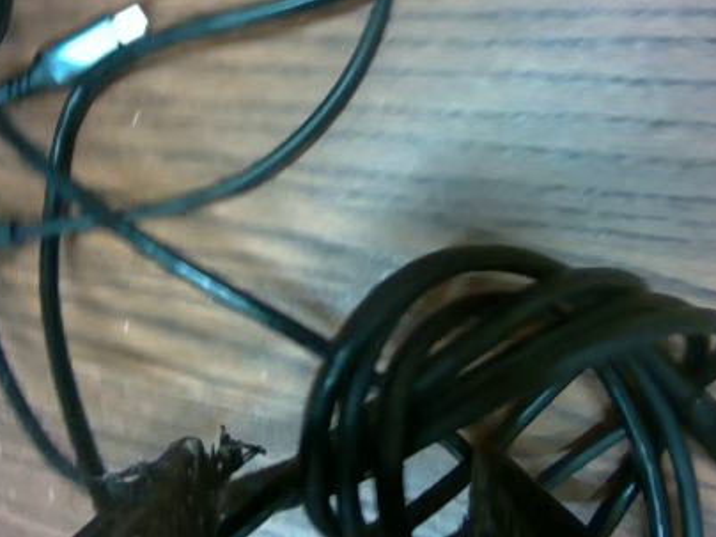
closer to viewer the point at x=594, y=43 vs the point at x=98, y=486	The point at x=594, y=43
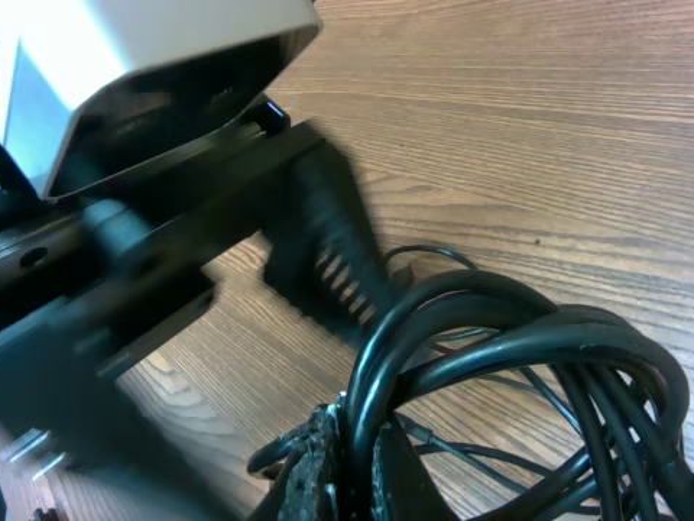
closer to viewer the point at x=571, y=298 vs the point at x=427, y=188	The point at x=571, y=298
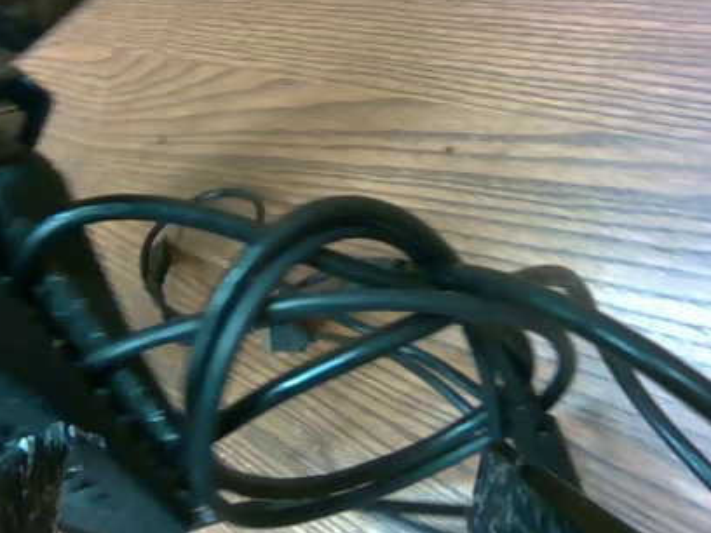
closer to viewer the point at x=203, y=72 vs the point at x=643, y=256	The point at x=643, y=256
